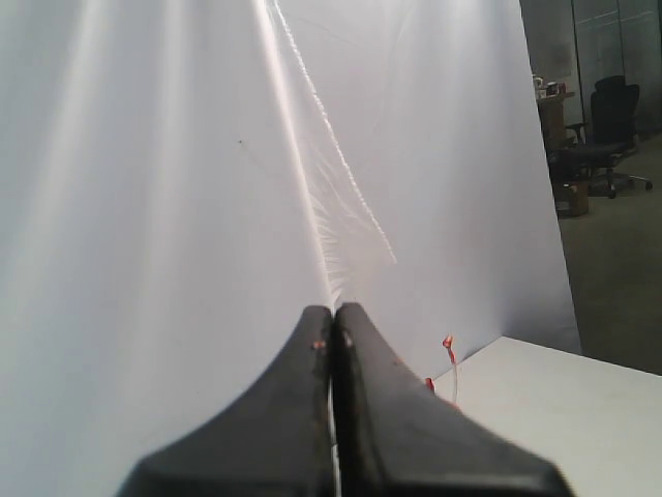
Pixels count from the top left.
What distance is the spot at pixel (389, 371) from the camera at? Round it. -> 9 centimeters
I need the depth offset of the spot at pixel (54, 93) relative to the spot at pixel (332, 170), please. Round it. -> -22 centimeters
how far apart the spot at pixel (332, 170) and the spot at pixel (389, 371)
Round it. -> 67 centimeters
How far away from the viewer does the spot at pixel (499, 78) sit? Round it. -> 92 centimeters
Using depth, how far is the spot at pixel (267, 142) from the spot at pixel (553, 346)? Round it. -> 71 centimeters
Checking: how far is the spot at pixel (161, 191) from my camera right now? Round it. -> 60 centimeters
